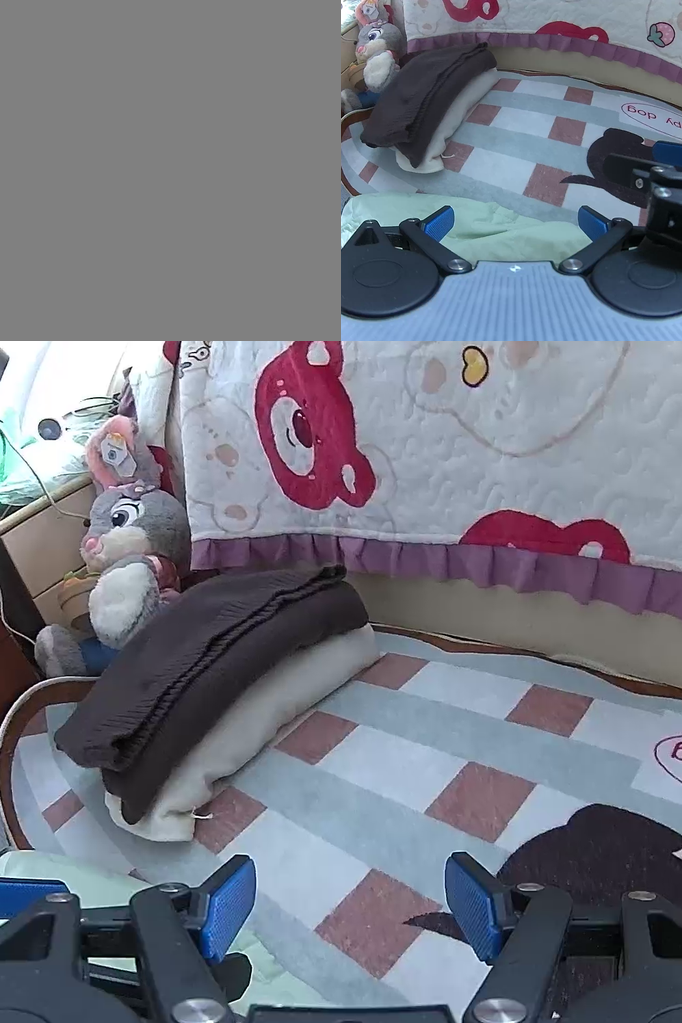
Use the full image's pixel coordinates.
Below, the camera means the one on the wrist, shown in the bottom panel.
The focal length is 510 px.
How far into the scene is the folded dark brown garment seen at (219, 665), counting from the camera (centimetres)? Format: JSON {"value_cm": 46.7}
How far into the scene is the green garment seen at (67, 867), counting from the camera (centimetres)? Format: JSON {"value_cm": 44.1}
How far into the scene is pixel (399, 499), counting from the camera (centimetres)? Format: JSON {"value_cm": 54.7}
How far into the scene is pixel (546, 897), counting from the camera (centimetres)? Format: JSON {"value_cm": 8.4}
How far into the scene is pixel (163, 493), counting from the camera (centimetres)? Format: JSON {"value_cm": 82.0}
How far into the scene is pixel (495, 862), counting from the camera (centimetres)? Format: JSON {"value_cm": 33.4}
